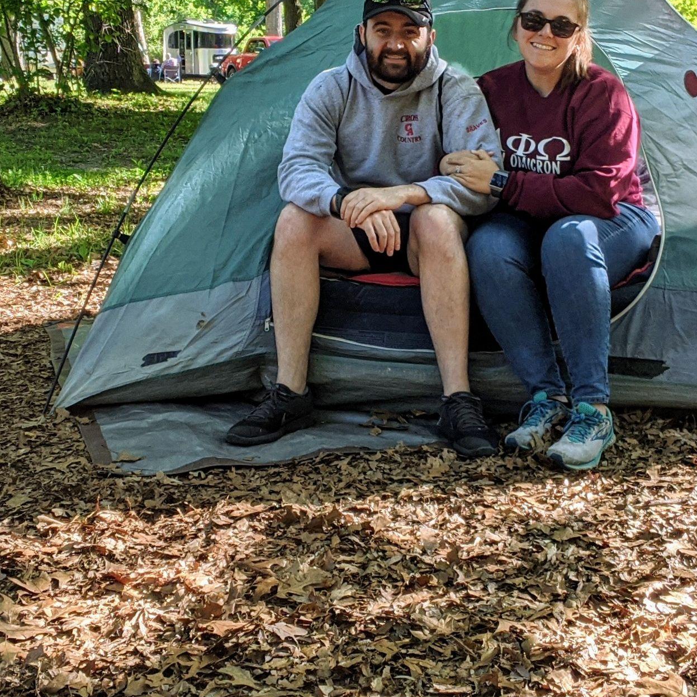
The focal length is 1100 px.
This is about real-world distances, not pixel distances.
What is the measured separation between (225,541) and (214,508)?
0.22 m

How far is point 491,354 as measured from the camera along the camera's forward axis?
12.5 feet

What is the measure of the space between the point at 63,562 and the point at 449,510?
103 centimetres

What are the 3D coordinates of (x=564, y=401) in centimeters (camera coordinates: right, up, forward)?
(71, -17, 359)

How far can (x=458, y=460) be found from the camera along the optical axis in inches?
137

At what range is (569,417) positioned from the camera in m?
3.69

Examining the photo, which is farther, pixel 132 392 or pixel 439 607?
pixel 132 392

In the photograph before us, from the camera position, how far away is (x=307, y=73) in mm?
4450

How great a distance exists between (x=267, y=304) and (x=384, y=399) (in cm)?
54

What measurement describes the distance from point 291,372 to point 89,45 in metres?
11.2

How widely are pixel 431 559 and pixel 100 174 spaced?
23.1 feet

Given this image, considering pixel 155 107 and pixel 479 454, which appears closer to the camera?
pixel 479 454

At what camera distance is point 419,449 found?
11.7ft

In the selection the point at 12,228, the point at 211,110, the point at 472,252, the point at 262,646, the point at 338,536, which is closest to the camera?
the point at 262,646

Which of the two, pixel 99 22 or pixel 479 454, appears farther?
pixel 99 22

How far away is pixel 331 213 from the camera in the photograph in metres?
3.66

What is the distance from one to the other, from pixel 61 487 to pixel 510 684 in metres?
1.63

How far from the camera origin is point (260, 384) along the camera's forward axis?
160 inches

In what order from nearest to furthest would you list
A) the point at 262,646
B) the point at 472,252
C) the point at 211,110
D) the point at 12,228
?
the point at 262,646 → the point at 472,252 → the point at 211,110 → the point at 12,228

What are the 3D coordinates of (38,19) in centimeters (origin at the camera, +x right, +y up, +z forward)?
(-354, 378, 1262)

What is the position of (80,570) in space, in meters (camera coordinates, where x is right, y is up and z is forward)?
(-0.67, -0.56, 2.93)

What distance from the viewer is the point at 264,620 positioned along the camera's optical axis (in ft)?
8.72

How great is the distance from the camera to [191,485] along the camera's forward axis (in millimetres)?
3402
